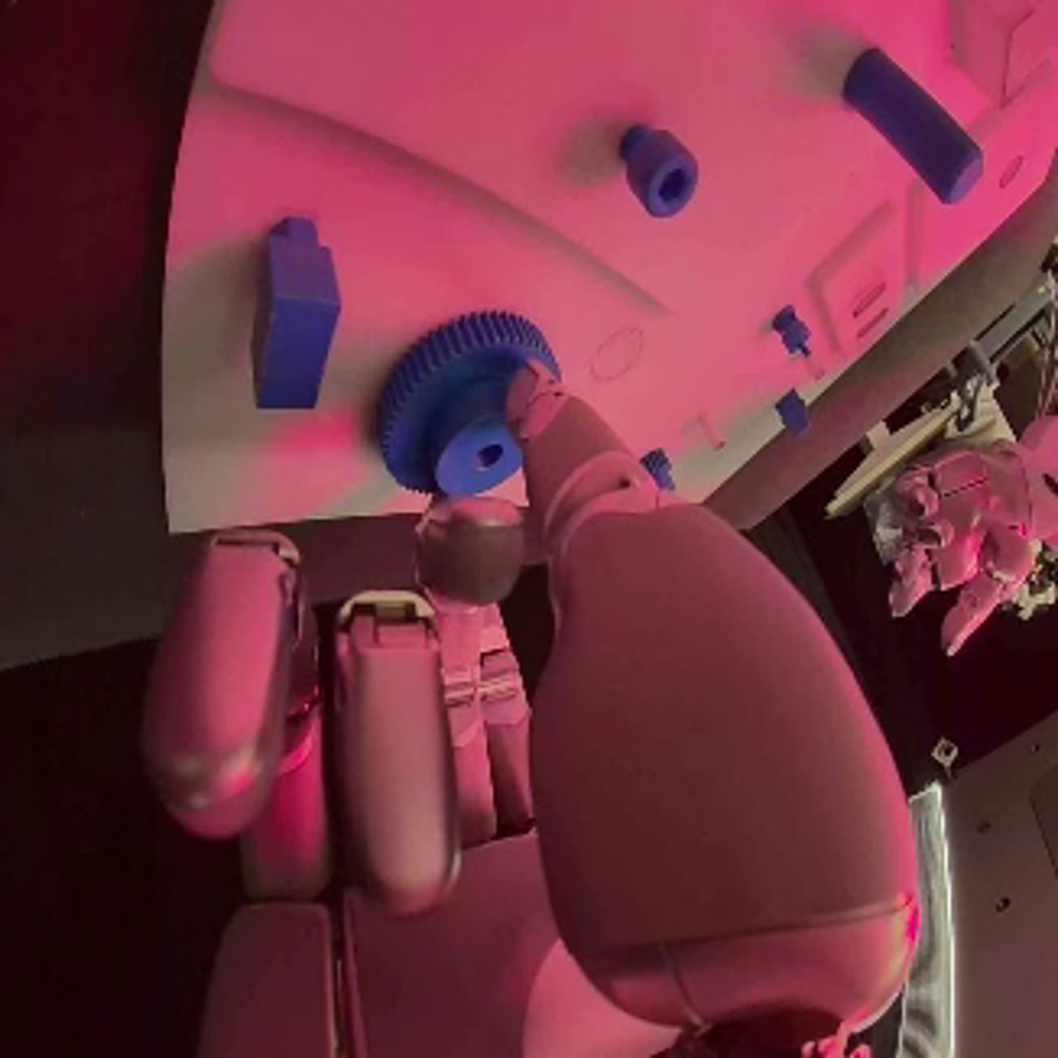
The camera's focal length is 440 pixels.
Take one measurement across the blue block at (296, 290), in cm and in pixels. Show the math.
Physical size: about 3.1 cm
Opposite edges: (296, 219), (296, 410)
Size in pixels = 410 - 219 = 191 px
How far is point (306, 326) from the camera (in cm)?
6.0
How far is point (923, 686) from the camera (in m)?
2.04
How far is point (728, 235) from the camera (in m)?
0.11
